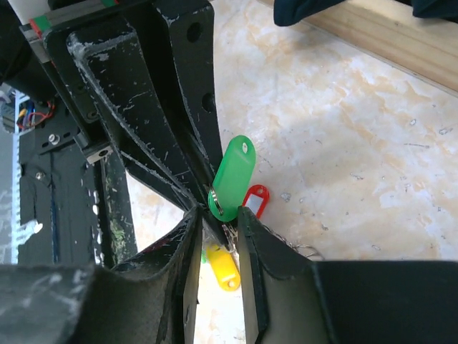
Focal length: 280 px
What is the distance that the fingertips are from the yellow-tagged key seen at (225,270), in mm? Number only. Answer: 115
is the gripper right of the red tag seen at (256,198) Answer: No
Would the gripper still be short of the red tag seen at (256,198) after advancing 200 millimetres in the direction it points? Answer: No
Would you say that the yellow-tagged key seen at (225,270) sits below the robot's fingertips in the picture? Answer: Yes
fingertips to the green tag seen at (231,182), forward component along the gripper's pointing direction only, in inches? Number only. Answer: 0.4
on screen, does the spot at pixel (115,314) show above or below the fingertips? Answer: Below
